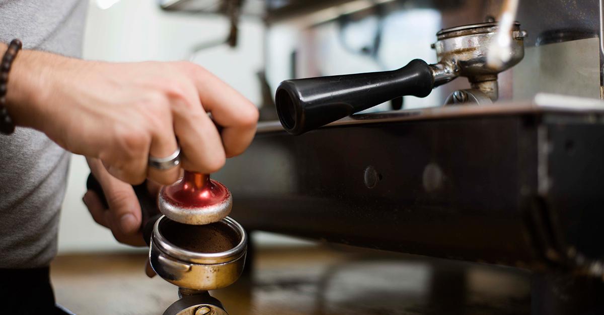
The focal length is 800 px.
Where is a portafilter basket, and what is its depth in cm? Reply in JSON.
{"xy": [199, 253], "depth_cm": 56.9}
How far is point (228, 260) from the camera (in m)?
0.581
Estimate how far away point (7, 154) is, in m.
0.787
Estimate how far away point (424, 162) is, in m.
0.578
